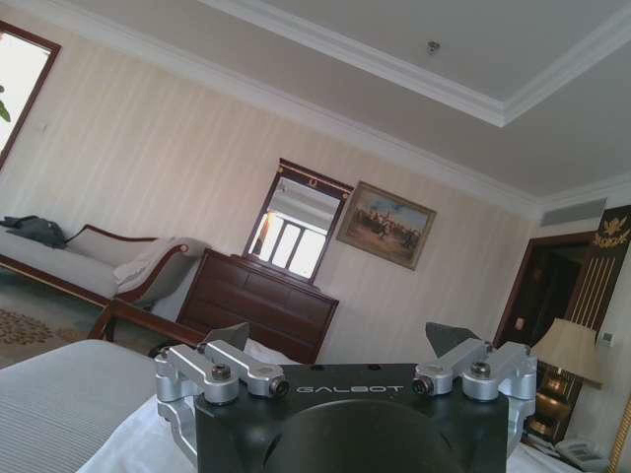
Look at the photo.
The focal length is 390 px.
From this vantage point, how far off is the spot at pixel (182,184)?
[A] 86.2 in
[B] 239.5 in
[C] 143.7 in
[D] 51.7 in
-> C
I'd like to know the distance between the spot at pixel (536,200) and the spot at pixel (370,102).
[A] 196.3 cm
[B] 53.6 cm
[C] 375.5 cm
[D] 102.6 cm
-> A
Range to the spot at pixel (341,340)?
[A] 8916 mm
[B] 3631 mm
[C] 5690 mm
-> B
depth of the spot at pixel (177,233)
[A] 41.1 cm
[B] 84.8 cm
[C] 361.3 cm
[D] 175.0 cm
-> C
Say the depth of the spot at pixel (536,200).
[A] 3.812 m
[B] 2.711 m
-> A
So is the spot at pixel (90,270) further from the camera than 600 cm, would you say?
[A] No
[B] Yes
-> A
